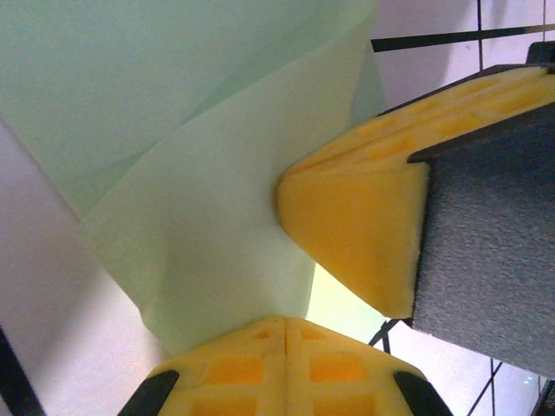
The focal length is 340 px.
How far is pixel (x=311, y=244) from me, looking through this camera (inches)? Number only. 3.3
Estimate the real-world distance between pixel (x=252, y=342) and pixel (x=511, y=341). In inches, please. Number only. 2.0
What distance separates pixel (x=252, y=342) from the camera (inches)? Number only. 3.0
